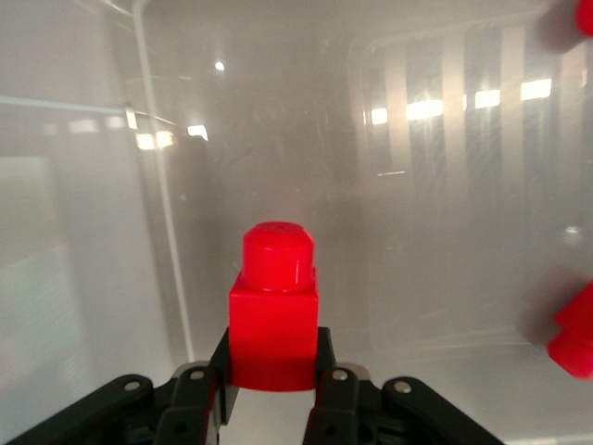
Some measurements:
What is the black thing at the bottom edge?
Gripper
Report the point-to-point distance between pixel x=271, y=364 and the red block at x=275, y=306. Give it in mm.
22
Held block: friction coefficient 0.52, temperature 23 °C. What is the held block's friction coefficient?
The held block's friction coefficient is 0.52.
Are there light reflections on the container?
Yes, bright reflections show on the container's surface.
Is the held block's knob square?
No, the knob on the held block is round.
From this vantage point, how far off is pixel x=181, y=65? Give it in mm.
193
